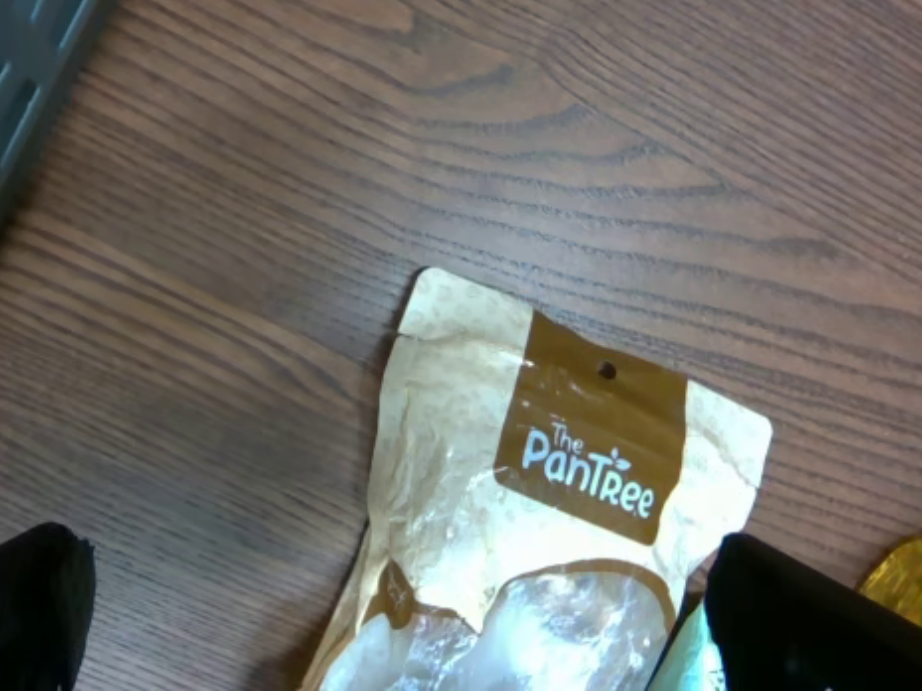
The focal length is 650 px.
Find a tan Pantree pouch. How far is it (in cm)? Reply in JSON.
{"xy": [569, 463], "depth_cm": 21.4}
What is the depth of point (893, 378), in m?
0.258
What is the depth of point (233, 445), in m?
0.235
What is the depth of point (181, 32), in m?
0.222
